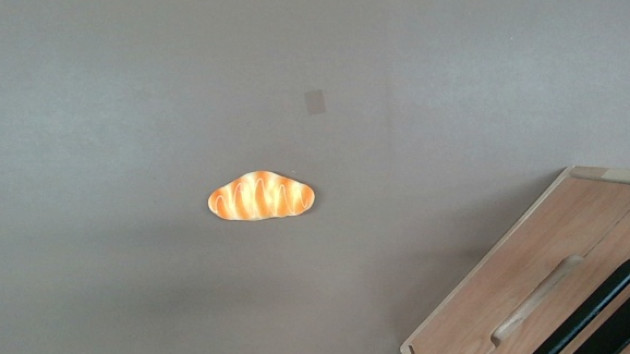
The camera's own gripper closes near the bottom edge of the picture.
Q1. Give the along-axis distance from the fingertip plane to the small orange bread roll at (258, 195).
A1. 369 millimetres

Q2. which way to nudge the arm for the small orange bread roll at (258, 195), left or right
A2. left

